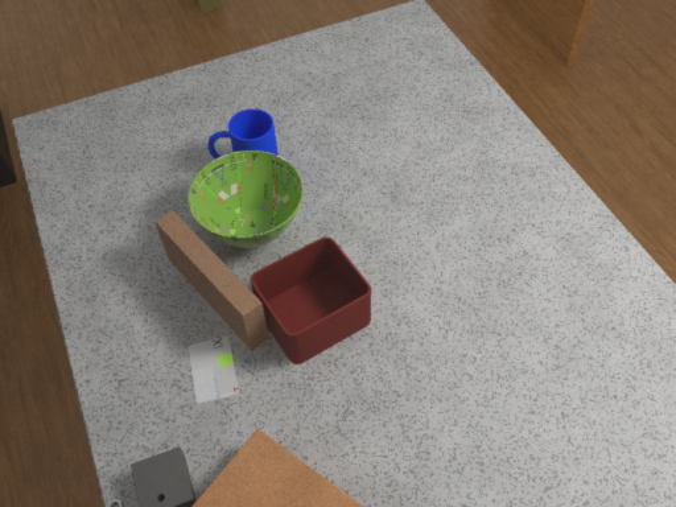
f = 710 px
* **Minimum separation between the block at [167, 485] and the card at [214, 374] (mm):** 66 millimeters
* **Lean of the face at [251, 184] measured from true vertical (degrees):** 31 degrees
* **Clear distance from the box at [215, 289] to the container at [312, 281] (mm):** 6 millimeters
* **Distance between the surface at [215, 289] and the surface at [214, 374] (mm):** 111 millimeters
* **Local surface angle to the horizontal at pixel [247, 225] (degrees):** 0 degrees
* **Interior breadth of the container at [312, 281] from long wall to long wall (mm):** 104 millimeters
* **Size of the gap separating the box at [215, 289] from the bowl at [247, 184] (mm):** 15 millimeters
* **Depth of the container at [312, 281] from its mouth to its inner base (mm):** 72 millimeters
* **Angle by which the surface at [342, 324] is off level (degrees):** 90 degrees
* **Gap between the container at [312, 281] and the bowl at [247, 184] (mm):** 40 millimeters
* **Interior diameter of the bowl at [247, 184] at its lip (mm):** 155 millimeters
